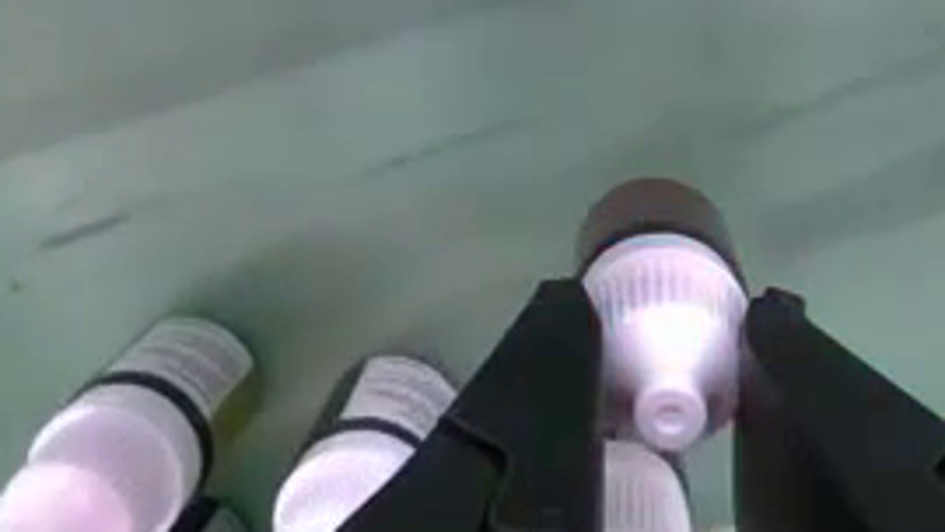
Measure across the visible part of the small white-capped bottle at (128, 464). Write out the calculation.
Actual size ≈ 1.7 cm
Opposite edges: (68, 404), (177, 513)
Size in the image = √((177 - 68)² + (513 - 404)²) = 154 px
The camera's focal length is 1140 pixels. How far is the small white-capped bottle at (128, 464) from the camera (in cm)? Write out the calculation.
Distance = focal length × actual size / size in the image = 1140 × 1.7 / 154 = 12.6 cm
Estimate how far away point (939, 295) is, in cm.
15.3
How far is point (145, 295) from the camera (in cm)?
15.3
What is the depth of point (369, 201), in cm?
15.1
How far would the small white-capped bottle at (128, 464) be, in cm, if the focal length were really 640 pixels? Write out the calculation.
Distance = focal length × actual size / size in the image = 640 × 1.7 / 154 = 7.1 cm
